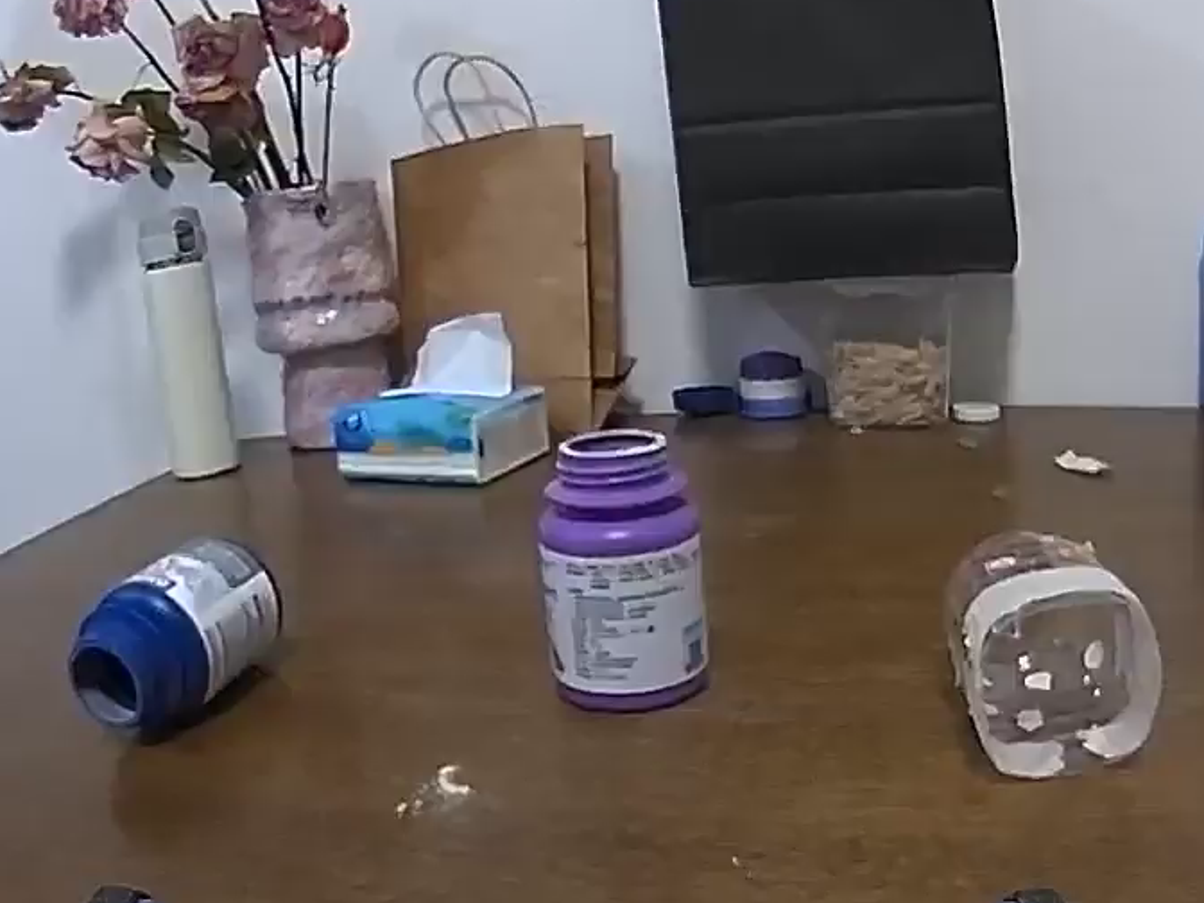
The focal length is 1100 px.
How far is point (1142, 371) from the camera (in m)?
0.848
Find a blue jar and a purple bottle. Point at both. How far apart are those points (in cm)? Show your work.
Blue jar: pixel (162, 644), depth: about 41.7 cm
Purple bottle: pixel (619, 540), depth: about 39.4 cm
Difference across the image: about 18.4 cm
Depth difference = 41.7 - 39.4 = 2.3 cm
Total distance = sqrt(difference across the image^2 + depth difference^2) = sqrt(18.4^2 + 2.3^2) = 18.5 cm
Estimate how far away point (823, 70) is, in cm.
72.4
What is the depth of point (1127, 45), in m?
0.753
